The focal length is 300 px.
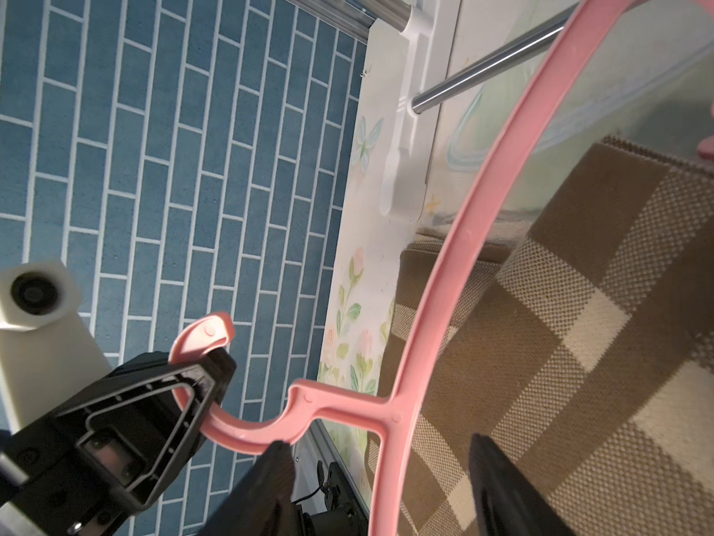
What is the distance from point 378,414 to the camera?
14.6 cm

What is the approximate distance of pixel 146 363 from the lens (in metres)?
0.174

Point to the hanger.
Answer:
(463, 232)

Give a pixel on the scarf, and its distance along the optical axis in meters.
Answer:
(635, 325), 0.126 meters

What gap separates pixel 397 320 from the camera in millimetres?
309

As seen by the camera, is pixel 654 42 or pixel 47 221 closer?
pixel 654 42

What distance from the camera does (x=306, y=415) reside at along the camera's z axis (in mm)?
155

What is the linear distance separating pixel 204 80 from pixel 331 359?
0.504m

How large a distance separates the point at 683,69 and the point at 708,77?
14mm

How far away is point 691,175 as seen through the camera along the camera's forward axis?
0.376 ft

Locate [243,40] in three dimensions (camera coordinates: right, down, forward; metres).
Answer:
(-0.197, -0.371, 0.553)

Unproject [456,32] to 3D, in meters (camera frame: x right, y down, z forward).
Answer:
(0.115, -0.250, 0.346)

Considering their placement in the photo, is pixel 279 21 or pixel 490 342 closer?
pixel 490 342

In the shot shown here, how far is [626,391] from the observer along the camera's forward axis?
0.411ft

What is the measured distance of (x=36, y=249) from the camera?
47.5cm

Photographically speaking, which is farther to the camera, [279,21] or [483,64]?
[279,21]

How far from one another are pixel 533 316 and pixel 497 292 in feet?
0.093

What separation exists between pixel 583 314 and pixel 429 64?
0.302m

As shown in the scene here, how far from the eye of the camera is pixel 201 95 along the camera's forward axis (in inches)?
21.13
